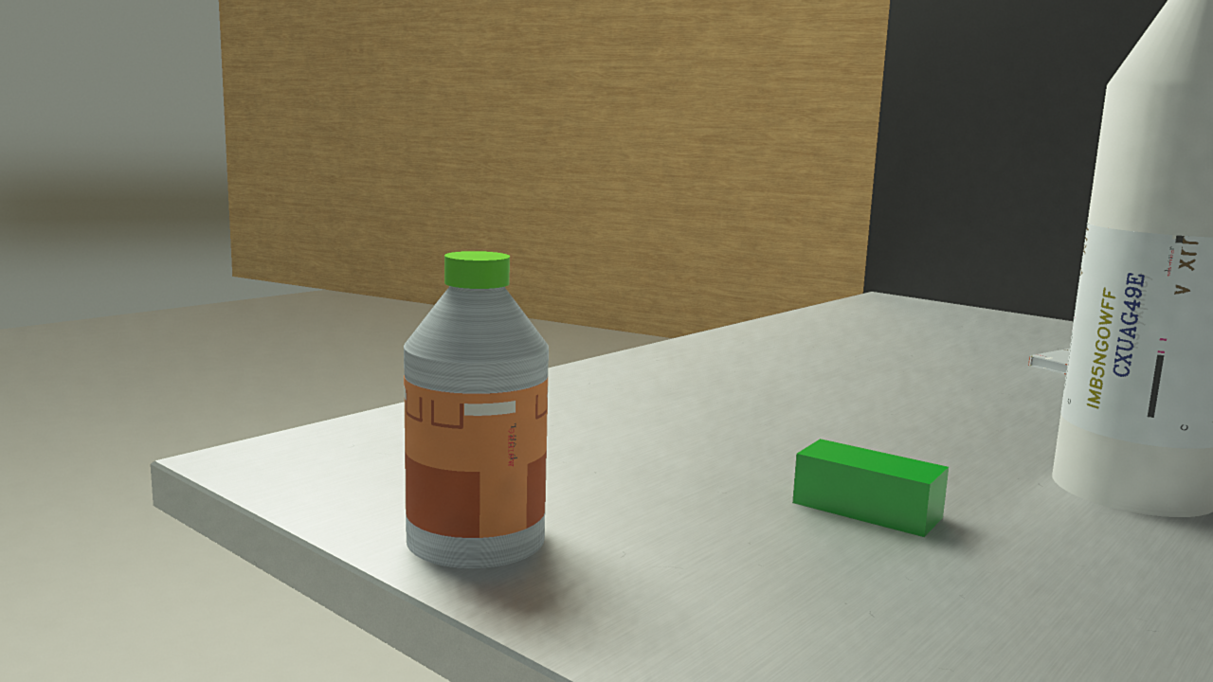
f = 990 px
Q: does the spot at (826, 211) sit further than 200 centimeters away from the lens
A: yep
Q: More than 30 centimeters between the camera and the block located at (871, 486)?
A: yep
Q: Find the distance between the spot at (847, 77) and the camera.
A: 404.9 centimeters
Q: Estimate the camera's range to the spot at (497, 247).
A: 498.9 centimeters
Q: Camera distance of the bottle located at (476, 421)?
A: 44.0 centimeters
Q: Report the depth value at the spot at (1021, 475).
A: 60.3 centimeters
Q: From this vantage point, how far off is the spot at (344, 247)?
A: 545.1 centimeters
